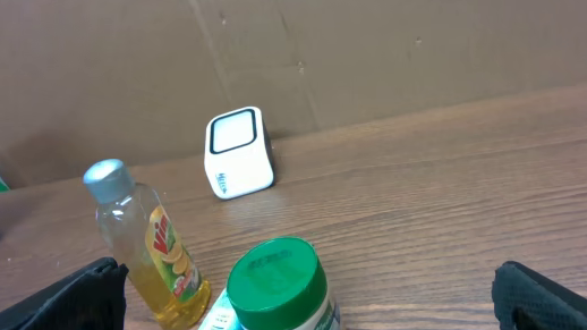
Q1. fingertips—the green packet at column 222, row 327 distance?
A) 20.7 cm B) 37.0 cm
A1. A

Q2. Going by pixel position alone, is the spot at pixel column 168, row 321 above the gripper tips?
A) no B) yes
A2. A

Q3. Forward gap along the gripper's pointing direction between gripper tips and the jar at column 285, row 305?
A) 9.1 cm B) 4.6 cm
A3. A

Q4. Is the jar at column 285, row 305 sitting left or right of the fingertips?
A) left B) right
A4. A

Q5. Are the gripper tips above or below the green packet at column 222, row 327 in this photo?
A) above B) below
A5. A

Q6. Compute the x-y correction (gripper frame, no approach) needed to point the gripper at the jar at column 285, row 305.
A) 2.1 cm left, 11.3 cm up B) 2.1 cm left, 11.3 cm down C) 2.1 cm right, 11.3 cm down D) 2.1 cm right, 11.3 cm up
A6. B

